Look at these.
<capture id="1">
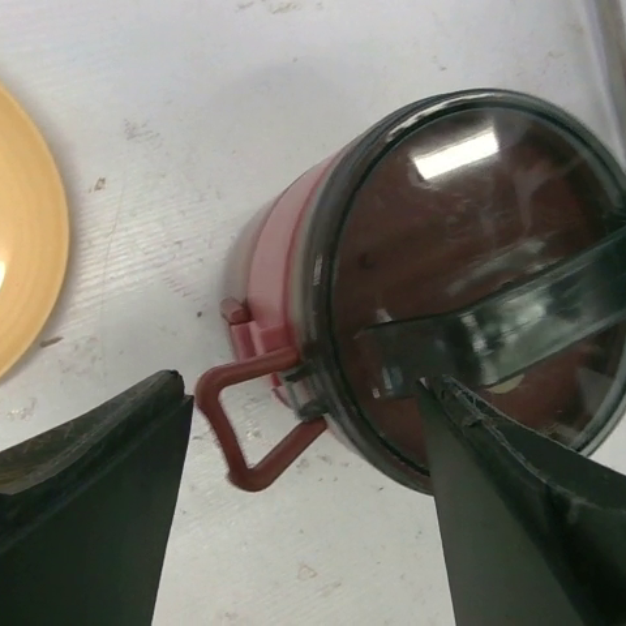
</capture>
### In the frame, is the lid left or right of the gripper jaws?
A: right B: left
A

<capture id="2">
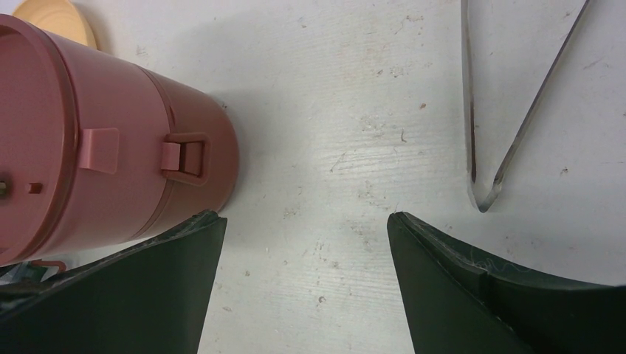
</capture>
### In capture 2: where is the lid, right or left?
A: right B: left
B

